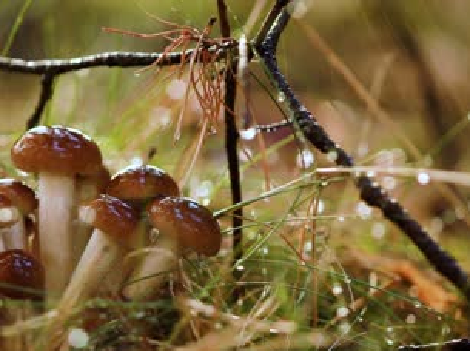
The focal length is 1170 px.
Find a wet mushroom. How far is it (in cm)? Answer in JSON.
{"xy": [56, 193], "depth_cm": 39.1}
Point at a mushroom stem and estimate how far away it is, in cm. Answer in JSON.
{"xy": [56, 230], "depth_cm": 39.0}
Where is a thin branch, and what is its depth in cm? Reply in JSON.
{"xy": [34, 71], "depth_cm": 44.2}
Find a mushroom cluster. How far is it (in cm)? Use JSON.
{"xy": [48, 225], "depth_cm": 39.1}
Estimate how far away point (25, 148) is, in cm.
38.2
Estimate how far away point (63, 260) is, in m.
0.386
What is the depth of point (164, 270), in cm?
37.6
